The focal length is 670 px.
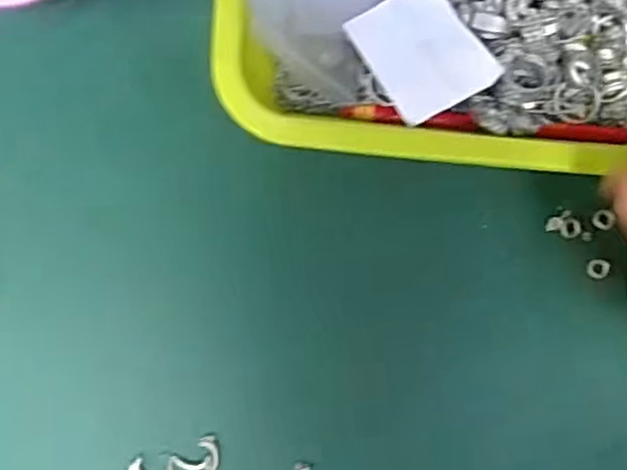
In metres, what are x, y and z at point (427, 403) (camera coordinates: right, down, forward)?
(0.062, 0.091, 0.364)

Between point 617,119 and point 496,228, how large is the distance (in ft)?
0.29

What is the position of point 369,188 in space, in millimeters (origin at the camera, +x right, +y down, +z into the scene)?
(31, -26, 363)

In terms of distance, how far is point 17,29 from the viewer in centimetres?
34.5

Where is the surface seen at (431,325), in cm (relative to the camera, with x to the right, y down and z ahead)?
(6.5, 4.9, 36.7)

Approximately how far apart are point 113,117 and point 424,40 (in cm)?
17.1

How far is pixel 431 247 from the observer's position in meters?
0.36

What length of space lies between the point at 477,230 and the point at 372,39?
0.12 m

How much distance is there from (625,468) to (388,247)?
0.17m

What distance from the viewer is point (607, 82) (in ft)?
1.20

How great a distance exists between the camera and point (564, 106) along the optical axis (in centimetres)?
36.0

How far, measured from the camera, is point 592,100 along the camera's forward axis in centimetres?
36.1

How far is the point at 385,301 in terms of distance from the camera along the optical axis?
369 mm

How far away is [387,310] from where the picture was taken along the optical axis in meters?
0.37

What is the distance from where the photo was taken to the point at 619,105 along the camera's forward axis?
1.207 ft

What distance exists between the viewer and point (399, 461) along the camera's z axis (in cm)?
36.1
